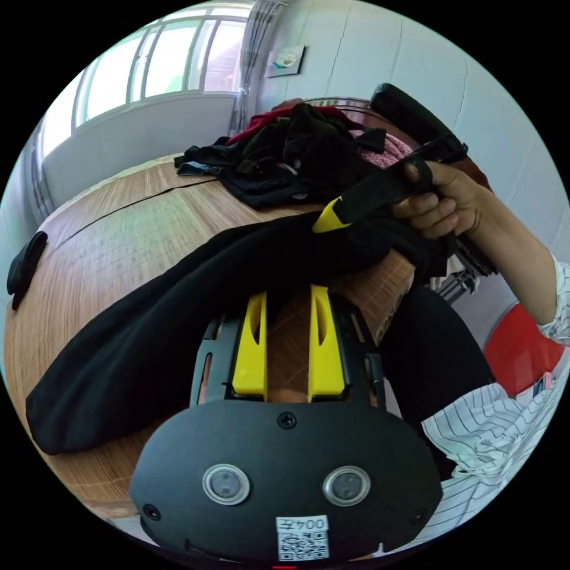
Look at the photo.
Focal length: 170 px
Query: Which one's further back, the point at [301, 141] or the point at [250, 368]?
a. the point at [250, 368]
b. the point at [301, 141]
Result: b
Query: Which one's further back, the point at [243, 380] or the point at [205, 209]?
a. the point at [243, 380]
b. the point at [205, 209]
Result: b
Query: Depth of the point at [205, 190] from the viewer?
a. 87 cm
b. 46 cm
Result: b
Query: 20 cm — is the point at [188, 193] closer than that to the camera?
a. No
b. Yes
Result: a
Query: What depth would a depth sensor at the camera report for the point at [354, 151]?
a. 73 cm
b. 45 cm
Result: b
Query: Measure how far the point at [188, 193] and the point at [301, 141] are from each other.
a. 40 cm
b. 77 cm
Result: a
